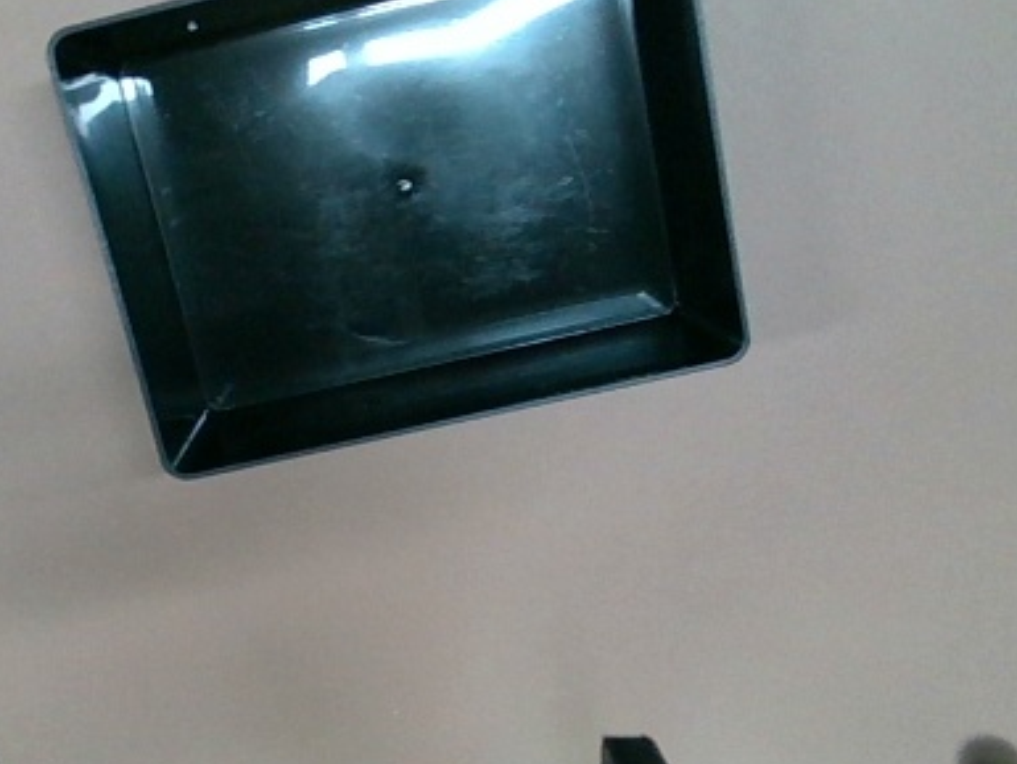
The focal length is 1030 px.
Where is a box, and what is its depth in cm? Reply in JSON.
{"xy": [125, 260], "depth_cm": 55.4}
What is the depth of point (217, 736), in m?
0.70
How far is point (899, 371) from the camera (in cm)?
63.1
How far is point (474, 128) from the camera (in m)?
0.60
